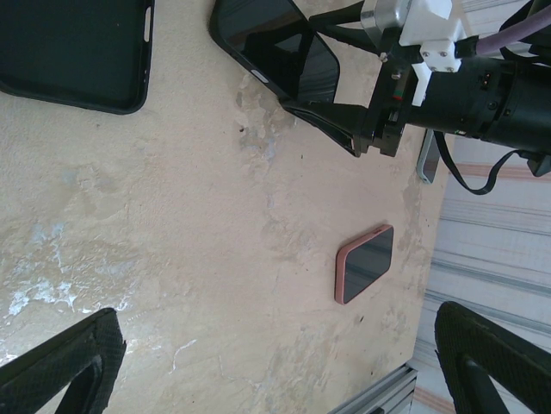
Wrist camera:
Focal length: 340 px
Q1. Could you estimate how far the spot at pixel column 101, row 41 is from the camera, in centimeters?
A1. 17.6 cm.

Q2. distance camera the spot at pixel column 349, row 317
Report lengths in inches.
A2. 18.0 in.

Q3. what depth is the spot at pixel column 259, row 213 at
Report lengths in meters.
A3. 0.291 m.

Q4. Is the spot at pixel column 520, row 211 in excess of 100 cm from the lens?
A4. No.

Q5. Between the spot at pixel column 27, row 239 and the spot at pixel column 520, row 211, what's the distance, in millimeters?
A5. 822 mm.

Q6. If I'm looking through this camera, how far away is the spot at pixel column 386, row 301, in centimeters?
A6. 55.4 cm.

